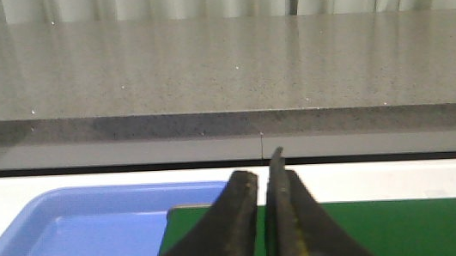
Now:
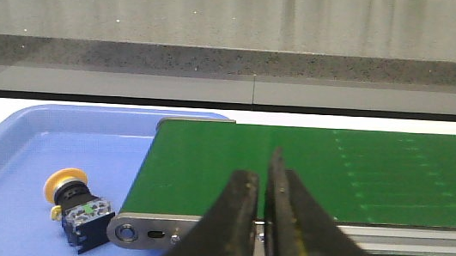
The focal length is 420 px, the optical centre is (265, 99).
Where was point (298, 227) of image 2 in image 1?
on the gripper
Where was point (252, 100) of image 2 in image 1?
[261, 156]
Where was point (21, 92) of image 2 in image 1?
[35, 171]
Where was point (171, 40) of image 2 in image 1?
[176, 107]
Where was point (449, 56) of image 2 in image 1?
out of view
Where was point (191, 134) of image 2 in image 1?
hidden
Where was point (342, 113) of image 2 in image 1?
[353, 161]
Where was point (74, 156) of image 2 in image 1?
[91, 246]
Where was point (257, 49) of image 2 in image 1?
[262, 109]
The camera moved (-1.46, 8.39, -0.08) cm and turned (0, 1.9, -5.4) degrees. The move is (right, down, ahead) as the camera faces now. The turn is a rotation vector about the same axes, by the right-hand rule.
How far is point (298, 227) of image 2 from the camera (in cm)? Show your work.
In image 1: it moves with the camera, so can't triangulate
Depth ~ 8.4 cm
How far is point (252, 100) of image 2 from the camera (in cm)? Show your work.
In image 1: (261, 156)
Lens distortion: small
Without the rotation = (261, 156) rotated by (0, -1.9, 5.4) degrees = (242, 155)
Shift in y = 155 - 100 = 55 px
Pixels from centre = 155 - 99 = 56 px
Depth = (focal length * move down - pixels from centre * move ahead) / shift = (420 * 8.39 - 56 * (-0.08)) / 55 = (3523.8 - (-4.48)) / 55 = 3528.28 / 55 = 64.2 cm
